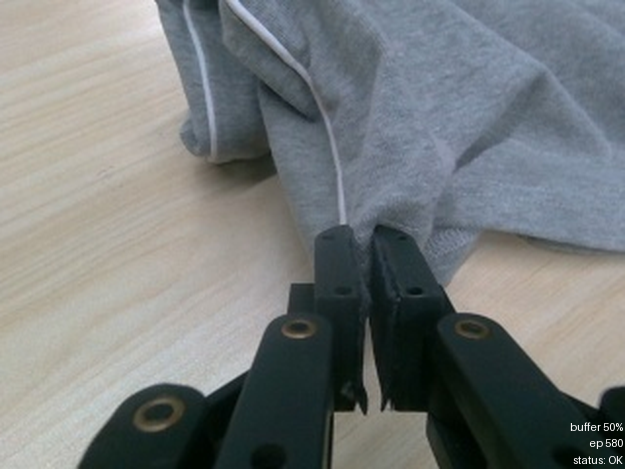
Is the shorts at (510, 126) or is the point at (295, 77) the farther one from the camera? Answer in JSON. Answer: {"estimate": "shorts at (510, 126)"}
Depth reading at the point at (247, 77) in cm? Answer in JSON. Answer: {"estimate_cm": 15.6}
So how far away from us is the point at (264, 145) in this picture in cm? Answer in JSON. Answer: {"estimate_cm": 17.1}
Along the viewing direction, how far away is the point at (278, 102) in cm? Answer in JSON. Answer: {"estimate_cm": 15.5}
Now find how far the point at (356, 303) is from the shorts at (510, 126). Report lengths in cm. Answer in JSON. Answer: {"estimate_cm": 13.1}
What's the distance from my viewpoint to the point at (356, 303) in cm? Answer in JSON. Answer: {"estimate_cm": 7.8}
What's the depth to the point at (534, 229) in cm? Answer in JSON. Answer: {"estimate_cm": 16.2}
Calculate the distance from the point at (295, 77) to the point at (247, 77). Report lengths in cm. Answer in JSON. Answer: {"estimate_cm": 2.3}
